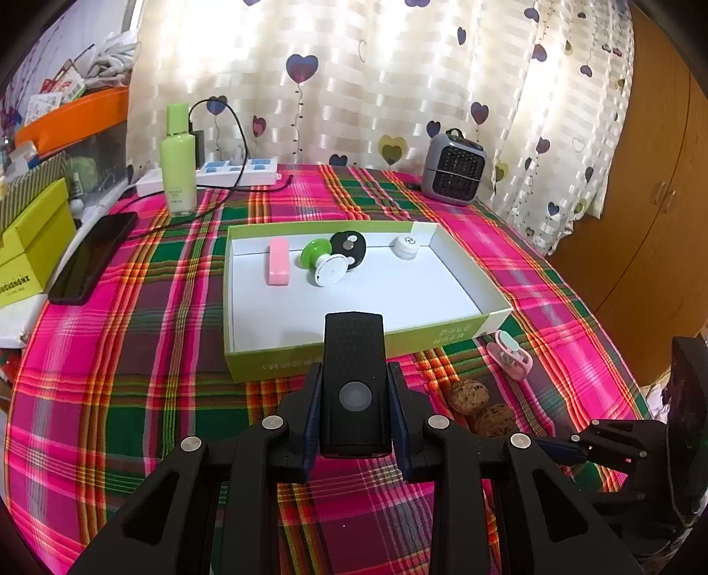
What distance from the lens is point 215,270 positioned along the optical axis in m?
0.24

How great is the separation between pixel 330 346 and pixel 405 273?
7.41 inches

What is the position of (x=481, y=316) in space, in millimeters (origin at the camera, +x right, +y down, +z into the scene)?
(104, 12, 206)

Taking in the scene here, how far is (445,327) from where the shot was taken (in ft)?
0.64

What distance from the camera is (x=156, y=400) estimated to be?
141 millimetres

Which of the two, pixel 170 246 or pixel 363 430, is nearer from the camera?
pixel 363 430

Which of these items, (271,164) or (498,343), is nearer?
(498,343)

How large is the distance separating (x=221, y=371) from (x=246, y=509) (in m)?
0.14

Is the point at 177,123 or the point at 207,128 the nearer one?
the point at 177,123

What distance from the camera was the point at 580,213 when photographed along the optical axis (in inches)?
28.23

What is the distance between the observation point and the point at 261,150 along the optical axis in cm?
47.6

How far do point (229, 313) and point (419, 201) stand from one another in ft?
1.27

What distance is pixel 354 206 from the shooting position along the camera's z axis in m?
0.38

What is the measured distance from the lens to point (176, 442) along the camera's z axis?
0.13 m

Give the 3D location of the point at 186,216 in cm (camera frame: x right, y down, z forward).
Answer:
(-22.3, -11.3, 30.1)

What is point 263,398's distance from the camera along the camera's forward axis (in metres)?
0.16

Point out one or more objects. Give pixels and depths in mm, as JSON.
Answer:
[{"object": "black remote", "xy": [354, 380], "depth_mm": 106}, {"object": "tray", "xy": [461, 329], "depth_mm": 209}, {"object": "pink block", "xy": [278, 261], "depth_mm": 228}]

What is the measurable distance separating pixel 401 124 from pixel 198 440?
25.79 inches
